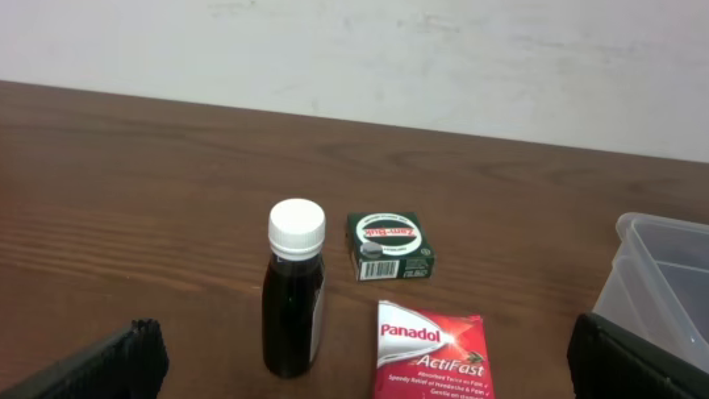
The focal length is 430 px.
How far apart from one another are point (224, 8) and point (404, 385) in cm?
49.7

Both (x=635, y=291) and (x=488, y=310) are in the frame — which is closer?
(x=635, y=291)

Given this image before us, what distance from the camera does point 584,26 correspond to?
1.695 feet

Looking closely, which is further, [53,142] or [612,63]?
[612,63]

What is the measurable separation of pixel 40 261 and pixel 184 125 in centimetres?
26.7

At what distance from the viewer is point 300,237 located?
0.717 feet

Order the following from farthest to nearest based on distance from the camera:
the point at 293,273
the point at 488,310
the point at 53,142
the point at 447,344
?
the point at 53,142
the point at 488,310
the point at 447,344
the point at 293,273

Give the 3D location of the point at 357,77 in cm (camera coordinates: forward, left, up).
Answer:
(57.3, -0.3, 16.6)

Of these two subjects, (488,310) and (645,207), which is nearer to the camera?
(488,310)

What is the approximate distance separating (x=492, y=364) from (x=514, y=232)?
0.168 m

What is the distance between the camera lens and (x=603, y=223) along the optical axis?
1.492 ft

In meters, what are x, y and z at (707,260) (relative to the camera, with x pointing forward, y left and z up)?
(0.301, -0.251, -0.043)

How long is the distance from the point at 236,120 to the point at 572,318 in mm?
459

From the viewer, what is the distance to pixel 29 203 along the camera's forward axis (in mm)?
388

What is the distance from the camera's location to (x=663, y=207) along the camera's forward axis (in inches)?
19.57

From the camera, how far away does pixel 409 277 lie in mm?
356

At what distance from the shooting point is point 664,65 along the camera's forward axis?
535 millimetres

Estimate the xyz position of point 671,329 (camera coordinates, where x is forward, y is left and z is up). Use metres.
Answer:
(0.227, -0.169, -0.069)

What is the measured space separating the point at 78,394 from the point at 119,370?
11mm

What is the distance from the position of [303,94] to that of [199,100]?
153 millimetres

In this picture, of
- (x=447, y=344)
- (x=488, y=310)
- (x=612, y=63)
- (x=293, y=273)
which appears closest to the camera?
(x=293, y=273)

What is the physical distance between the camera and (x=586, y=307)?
34.9cm

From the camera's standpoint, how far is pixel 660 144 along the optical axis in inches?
23.40
